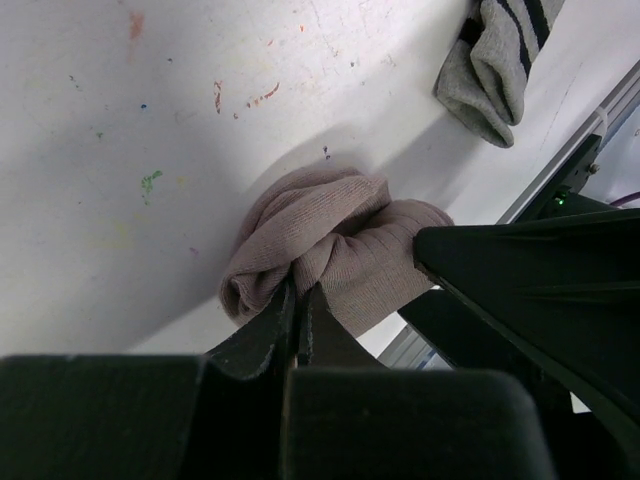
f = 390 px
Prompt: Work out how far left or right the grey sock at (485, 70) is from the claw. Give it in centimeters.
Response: 7.9 cm to the right.

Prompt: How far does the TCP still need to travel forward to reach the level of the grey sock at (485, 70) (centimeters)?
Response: 8.9 cm.

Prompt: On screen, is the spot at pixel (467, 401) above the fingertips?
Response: No.

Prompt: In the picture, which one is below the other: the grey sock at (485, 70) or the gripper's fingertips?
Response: The gripper's fingertips.

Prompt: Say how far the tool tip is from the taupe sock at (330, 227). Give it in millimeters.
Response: 27 mm.

